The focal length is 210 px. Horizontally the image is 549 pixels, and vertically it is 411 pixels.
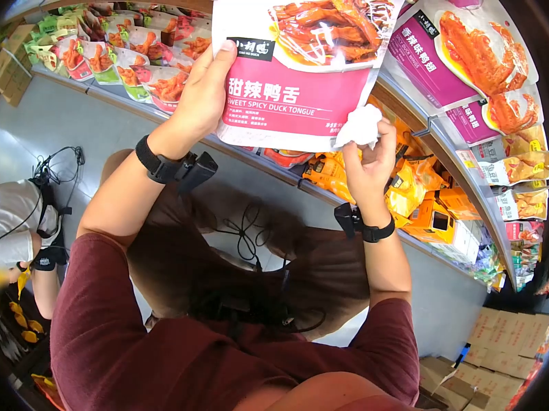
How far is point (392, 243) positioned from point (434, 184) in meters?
0.564

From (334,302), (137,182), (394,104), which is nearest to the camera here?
(137,182)

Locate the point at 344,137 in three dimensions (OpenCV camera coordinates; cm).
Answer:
(8.9, -8.5, 24.4)

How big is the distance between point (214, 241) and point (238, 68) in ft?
2.488

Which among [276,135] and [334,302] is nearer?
[276,135]

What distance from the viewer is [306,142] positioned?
9.94 inches

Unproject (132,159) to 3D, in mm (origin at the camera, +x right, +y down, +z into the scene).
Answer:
(-173, -55, 209)

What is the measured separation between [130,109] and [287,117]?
76.5 cm

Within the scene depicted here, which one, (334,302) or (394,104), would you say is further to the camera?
(334,302)

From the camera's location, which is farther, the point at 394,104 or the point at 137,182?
the point at 394,104

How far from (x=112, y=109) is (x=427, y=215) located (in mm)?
1419

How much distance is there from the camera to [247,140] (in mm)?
241

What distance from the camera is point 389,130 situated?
23.0 centimetres

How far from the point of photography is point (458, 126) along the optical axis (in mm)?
238

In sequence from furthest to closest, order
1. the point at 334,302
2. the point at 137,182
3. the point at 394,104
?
the point at 334,302 > the point at 394,104 > the point at 137,182

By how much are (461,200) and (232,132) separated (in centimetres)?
95.0

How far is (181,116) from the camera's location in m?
0.190

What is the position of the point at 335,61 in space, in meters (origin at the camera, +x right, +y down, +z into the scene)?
(0.065, -0.149, 0.176)

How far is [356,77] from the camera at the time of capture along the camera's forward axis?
0.651 feet

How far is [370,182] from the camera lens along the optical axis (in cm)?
25.8

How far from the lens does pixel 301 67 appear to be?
0.176 metres

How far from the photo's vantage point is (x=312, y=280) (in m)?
0.427

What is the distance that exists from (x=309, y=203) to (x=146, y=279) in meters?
0.711
